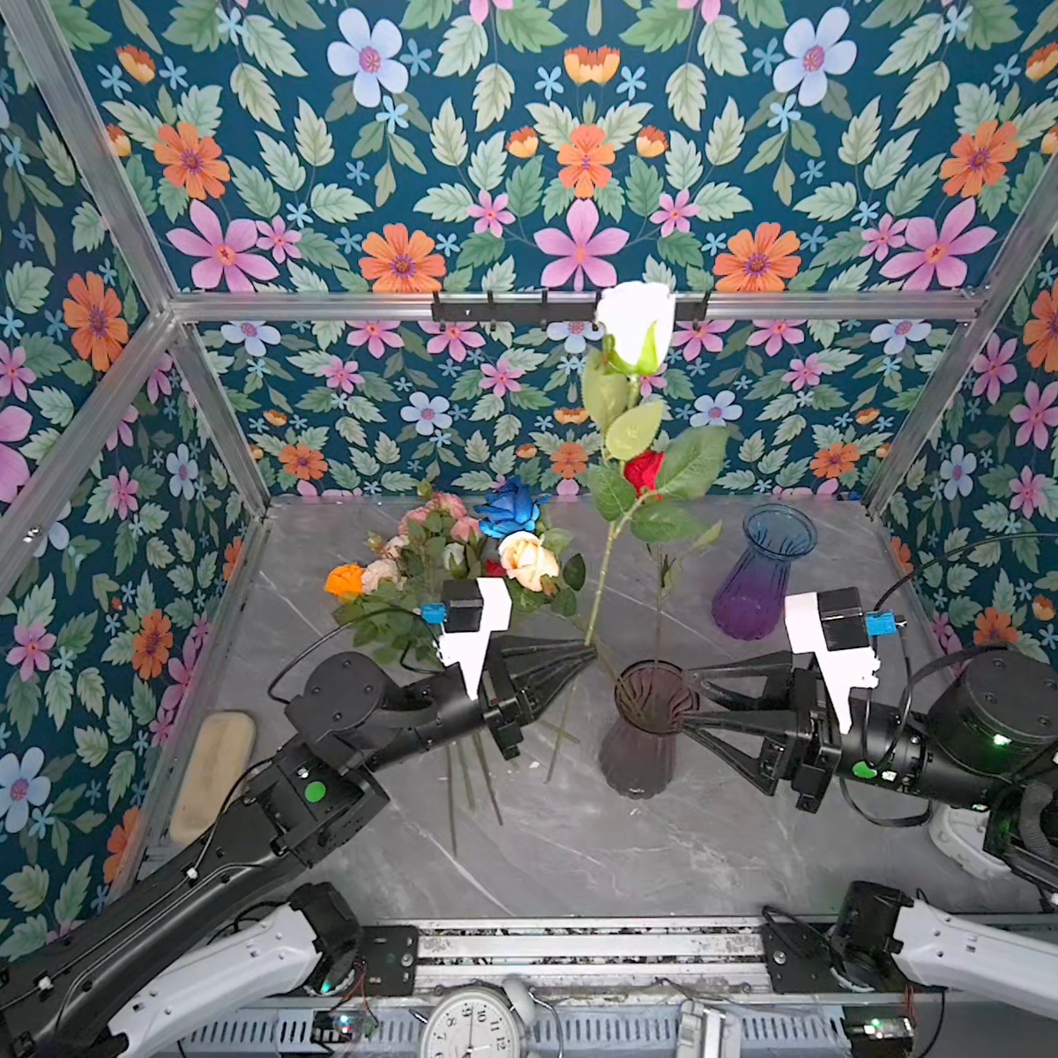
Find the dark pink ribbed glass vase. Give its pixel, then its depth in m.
(655, 696), 0.778 m
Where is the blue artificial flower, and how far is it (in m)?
(514, 509), 0.611 m
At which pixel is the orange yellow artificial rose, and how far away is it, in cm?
(346, 581), 105.0 cm
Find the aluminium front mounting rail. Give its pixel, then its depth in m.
(568, 943), 0.781 m
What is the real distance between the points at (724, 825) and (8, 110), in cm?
117.1
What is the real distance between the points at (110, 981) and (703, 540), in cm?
59.6
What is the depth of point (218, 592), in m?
1.139
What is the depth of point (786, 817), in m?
0.863
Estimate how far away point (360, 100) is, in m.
0.752
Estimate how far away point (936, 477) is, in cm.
109.1
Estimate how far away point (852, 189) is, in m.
0.837
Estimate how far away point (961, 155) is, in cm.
80.8
